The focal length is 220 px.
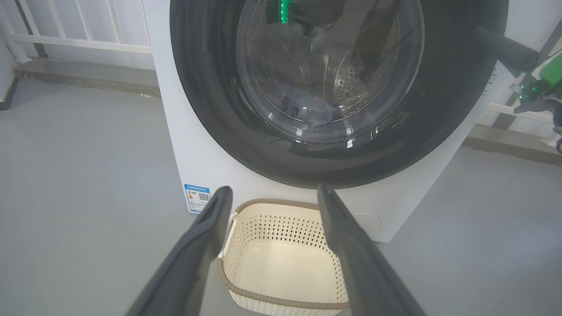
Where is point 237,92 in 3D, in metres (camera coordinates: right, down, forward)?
(-0.077, -0.110, 0.388)

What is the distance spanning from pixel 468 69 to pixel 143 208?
0.797 meters

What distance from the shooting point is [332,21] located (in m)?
0.314

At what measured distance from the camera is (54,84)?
1207 millimetres

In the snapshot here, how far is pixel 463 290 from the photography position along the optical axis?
51.3 centimetres

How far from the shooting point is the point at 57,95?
1.103 m

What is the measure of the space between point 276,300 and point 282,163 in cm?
23.4

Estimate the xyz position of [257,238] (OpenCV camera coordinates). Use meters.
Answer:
(-0.061, 0.227, 0.568)

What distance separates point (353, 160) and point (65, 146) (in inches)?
41.01

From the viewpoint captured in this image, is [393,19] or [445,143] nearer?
[393,19]

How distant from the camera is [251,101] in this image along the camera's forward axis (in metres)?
0.407

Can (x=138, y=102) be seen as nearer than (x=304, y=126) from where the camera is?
No

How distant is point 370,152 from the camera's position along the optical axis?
1.292 ft

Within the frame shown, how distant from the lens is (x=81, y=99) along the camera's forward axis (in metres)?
1.086

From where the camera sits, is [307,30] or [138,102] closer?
[307,30]

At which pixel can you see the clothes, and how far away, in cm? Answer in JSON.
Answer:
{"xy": [307, 109], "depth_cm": 40.6}

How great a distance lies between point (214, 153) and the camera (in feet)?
1.544

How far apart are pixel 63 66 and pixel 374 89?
169.0cm
